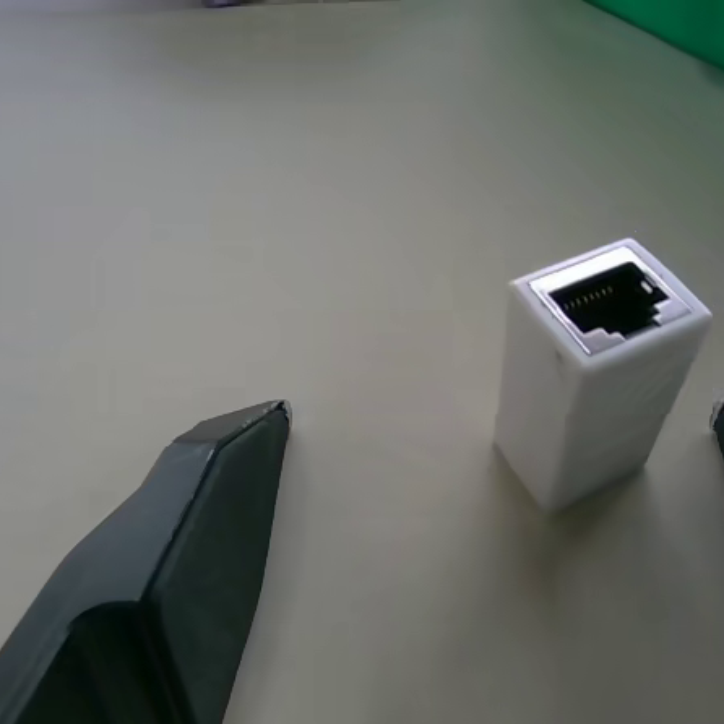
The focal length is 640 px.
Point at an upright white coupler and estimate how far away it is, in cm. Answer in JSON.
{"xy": [599, 374], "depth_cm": 7.6}
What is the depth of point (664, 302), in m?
0.082
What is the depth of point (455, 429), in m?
0.106
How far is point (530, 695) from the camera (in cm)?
8.1
